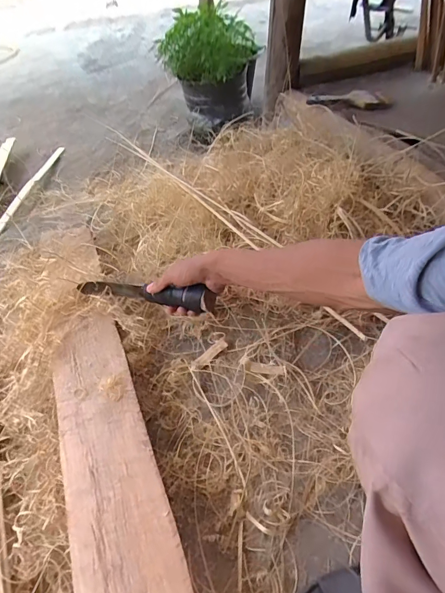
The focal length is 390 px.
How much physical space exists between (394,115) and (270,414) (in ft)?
2.85

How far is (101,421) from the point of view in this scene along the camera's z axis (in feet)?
1.92

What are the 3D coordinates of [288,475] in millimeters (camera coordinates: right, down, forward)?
(102, 275, 596)

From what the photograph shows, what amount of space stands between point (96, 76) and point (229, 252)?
2156mm

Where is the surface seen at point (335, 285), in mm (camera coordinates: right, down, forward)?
(124, -12, 425)

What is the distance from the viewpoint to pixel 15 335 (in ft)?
2.44

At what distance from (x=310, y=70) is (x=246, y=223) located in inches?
29.44

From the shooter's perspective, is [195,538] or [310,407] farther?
[310,407]

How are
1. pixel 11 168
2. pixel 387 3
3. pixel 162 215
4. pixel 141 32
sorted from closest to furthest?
1. pixel 162 215
2. pixel 387 3
3. pixel 11 168
4. pixel 141 32

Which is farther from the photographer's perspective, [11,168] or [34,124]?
[34,124]

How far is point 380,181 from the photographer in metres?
0.82

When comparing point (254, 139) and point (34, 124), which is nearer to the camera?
point (254, 139)

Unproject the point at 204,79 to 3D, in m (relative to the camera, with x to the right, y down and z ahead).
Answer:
(-0.058, -0.676, 1.218)

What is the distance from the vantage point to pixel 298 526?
55.7 centimetres

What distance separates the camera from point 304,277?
0.45 meters

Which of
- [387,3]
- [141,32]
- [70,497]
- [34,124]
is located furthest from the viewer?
[141,32]

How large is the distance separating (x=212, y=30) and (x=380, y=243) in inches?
43.71

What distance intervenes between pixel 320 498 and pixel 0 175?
1.29 metres

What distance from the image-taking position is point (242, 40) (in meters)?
1.24

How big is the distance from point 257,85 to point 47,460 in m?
1.78

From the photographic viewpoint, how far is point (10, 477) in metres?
0.57

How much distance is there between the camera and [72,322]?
2.340 ft

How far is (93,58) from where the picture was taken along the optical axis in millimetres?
2154
